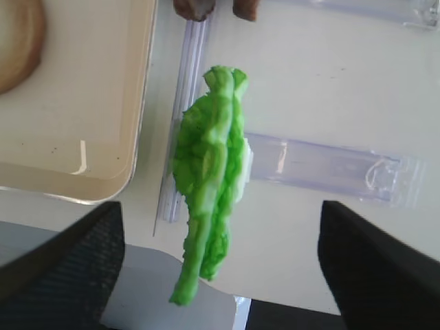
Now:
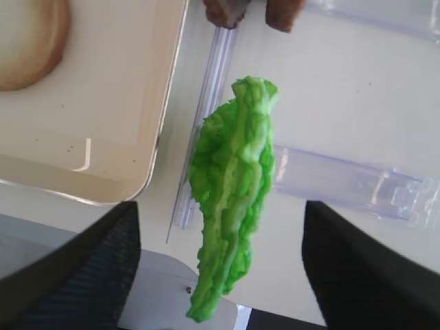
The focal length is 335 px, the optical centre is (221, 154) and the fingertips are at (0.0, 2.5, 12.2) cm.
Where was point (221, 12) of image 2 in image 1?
[186, 4]
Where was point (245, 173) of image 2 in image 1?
[215, 156]
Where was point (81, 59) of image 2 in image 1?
[59, 60]
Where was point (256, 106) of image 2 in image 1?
[220, 91]
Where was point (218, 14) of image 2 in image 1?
[185, 7]
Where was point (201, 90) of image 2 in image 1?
[176, 84]
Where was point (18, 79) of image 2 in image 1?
out of view
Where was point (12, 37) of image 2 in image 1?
out of view
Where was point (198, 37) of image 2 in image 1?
[171, 32]
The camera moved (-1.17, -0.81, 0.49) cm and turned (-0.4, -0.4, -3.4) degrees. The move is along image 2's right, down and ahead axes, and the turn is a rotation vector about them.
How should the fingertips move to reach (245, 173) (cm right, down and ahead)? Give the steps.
In image 1: (215, 156)
Lens distortion: small
With the camera's turn undone = (215, 156) rotated by (0.4, 0.4, 3.4) degrees = (217, 153)
Shift in x = 217 - 245 = -28 px
Pixels from centre = 217 - 221 = -4 px
Depth = (focal length * move right - pixels from centre * move ahead) / shift = (335 * (-1.17) - (-4) * 0.49) / (-28) = (-391.95 - (-1.96)) / (-28) = -389.99 / (-28) = 13.9 cm
Right of the camera = (x - centre x) * depth / focal length = (245 - 221) * 13.9 / 335 = 1.0 cm
Down from the camera = (y - centre y) * depth / focal length = (173 - 154) * 13.9 / 335 = 0.8 cm
Offset = (right, down, depth) - fingertips = (1.0, 0.8, 13.9) - (0.0, 2.5, 12.2) = (1.0, -1.7, 1.7) cm
If I closed now, would that point be between the fingertips? no
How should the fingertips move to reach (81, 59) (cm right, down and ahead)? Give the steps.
In image 1: (59, 60)
Lens distortion: small
With the camera's turn undone = (59, 60) rotated by (0.4, 0.4, 3.4) degrees = (67, 48)
Shift in x = 67 - 81 = -14 px
Pixels from centre = 67 - 221 = -154 px
Depth = (focal length * move right - pixels from centre * move ahead) / shift = (335 * (-1.17) - (-154) * 0.49) / (-14) = (-391.95 - (-75.46)) / (-14) = -316.49 / (-14) = 22.6 cm
Right of the camera = (x - centre x) * depth / focal length = (81 - 221) * 22.6 / 335 = -9.4 cm
Down from the camera = (y - centre y) * depth / focal length = (59 - 154) * 22.6 / 335 = -6.4 cm
Offset = (right, down, depth) - fingertips = (-9.4, -6.4, 22.6) - (0.0, 2.5, 12.2) = (-9.4, -8.9, 10.4) cm
If I closed now, would that point be between the fingertips? no
